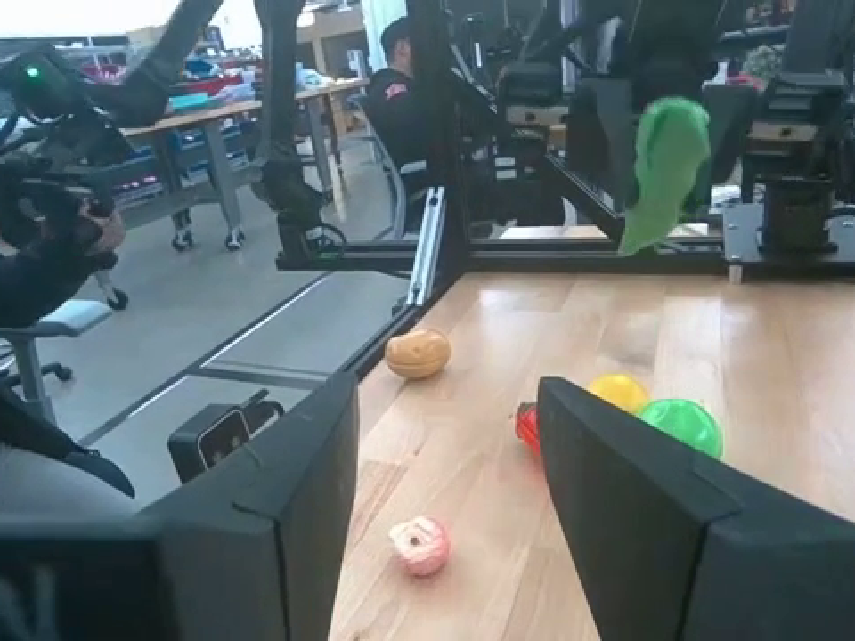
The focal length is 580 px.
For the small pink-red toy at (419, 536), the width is three centimetres.
